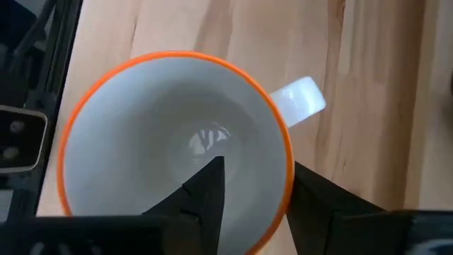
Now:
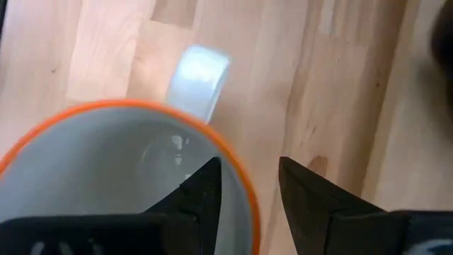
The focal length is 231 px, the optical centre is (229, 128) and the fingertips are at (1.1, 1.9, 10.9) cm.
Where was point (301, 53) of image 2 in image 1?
[325, 89]
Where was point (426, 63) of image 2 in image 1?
[448, 101]
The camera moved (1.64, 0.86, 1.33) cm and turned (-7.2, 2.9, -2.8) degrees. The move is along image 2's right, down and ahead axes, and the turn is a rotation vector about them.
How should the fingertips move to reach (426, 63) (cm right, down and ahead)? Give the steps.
Same point in image 1: (448, 101)
Lens distortion: small
With the camera's turn undone = (448, 101) rotated by (7.2, -2.9, 2.8) degrees = (432, 83)
Disparity in y = 83 - 63 = 20 px
Pixels from centre = 83 - 128 = -45 px
Depth = (focal length · move down - pixels from centre · move ahead) / disparity = (231 · 0.86 - (-45) · 1.33) / 20 = (198.66 - (-59.85)) / 20 = 258.51 / 20 = 12.9 cm
Right of the camera ≈ 11.2 cm
Down from the camera ≈ -3.7 cm
Offset = (right, down, depth) - fingertips = (11.2, -3.7, 12.9) - (1.1, 1.9, 10.9) = (10.1, -5.6, 2.0) cm
Between the fingers? no
